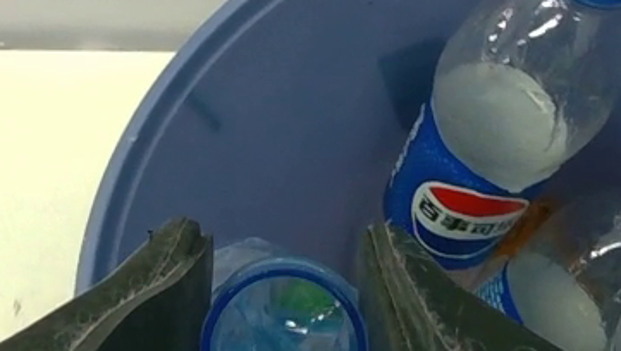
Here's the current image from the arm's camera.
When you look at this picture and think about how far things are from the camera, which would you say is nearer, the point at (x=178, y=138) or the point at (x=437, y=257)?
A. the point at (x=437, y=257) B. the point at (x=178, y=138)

B

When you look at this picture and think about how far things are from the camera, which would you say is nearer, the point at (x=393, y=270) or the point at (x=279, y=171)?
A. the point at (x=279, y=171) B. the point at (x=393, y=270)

B

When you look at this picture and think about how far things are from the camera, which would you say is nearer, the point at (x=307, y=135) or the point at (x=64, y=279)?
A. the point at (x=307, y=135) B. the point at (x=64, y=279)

A

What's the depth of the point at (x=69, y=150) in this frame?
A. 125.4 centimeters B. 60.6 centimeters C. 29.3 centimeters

B

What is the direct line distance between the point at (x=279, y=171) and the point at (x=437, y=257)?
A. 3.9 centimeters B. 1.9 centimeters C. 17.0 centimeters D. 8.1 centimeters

D

